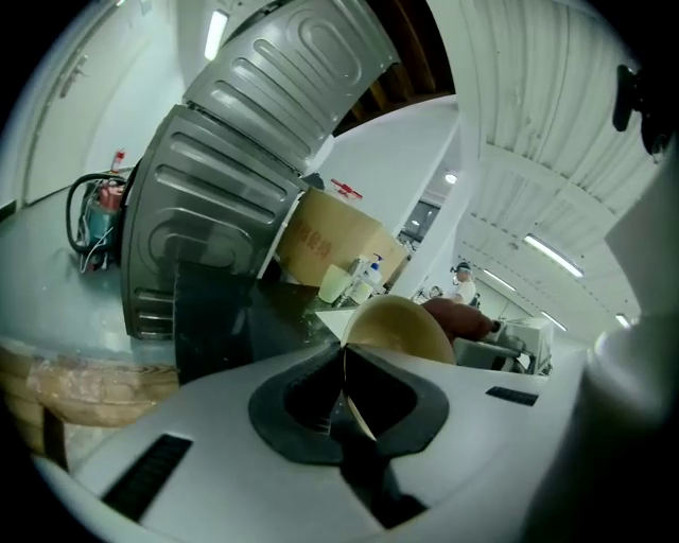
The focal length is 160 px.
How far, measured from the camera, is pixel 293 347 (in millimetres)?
241

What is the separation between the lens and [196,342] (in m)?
0.147

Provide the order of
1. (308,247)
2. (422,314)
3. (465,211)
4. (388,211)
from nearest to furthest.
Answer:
(422,314)
(308,247)
(388,211)
(465,211)

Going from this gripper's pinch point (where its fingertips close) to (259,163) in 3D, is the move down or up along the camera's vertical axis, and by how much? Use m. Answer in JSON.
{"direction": "up", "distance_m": 0.391}

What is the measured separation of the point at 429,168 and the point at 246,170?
133.6 centimetres

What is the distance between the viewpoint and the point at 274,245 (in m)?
0.646

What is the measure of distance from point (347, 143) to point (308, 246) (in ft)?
5.363

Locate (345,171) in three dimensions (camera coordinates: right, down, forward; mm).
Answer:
(54, -1047, 1559)

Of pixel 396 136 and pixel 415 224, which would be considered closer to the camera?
pixel 396 136

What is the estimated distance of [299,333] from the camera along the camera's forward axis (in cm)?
28.2

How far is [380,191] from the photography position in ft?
4.262

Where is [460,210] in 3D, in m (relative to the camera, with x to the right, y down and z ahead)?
(1.515, -0.738, 1.675)

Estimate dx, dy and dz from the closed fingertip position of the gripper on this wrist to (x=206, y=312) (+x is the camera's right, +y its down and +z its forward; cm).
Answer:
(-20.7, 1.1, 8.4)

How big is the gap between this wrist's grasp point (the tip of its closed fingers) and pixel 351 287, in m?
0.490

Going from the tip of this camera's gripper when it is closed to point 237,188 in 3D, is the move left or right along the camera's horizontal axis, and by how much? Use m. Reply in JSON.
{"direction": "left", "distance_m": 0.334}

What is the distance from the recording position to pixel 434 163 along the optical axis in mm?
1088

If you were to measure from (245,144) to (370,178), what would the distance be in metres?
1.251

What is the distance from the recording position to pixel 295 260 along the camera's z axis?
33.36 inches

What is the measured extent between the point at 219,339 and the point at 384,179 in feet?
5.040

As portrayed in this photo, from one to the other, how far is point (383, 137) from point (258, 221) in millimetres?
1652

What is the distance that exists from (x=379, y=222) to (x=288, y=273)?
557 millimetres

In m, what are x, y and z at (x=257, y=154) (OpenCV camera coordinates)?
(-0.259, -0.360, 0.406)

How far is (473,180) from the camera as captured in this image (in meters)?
1.596

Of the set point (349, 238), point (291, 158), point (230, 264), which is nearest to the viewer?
point (291, 158)

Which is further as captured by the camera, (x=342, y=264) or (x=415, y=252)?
(x=415, y=252)

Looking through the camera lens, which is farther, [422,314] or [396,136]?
[396,136]

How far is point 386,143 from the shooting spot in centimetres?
134.3
